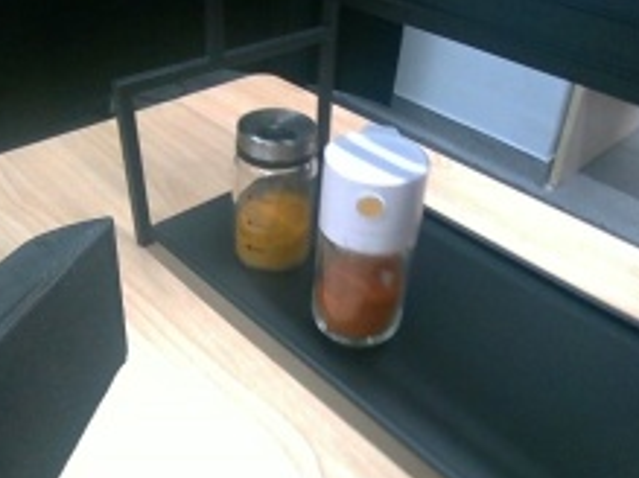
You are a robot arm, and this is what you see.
Can you estimate how far the surface at (106, 473) is from the surface at (65, 164) in inches? No need to be exact. Reply in plain English.
The surface at (65, 164) and the surface at (106, 473) sit about 14 inches from each other.
how far away is the surface at (138, 461) from the camera in this shot
Give it in inches. No need to be exact. Reply in plain English.
The surface at (138, 461) is at a depth of 14 inches.
Estimate depth: the surface at (625, 275). Give it in inches. No need to be exact. Reply in plain English.
The camera is separated from the surface at (625, 275) by 20 inches.
Find the distance between the surface at (337, 322) and the camera. Give it in inches. No need to be exact. Reply in plain English.
The surface at (337, 322) lies at roughly 16 inches from the camera.
Would you say the surface at (331, 176) lies more than 7 inches from where the camera is? Yes or no?
yes
